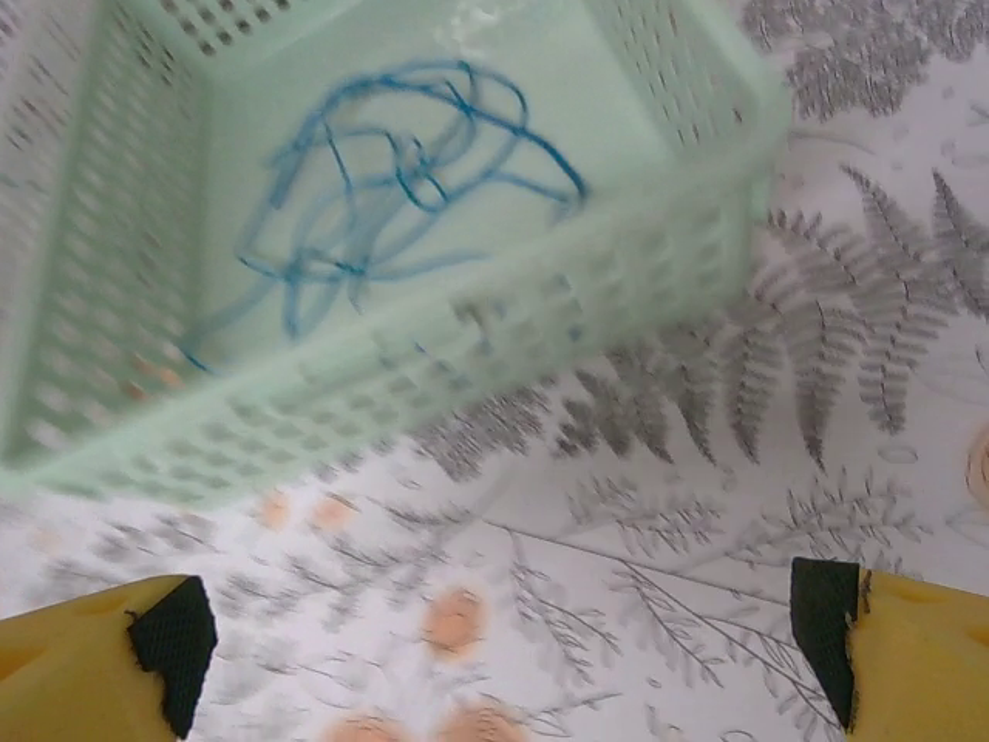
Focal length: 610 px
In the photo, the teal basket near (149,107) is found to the left of the gripper.
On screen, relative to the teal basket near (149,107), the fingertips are lower.
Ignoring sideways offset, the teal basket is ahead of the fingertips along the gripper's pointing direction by 11.5 inches.
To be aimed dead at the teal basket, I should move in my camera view up.
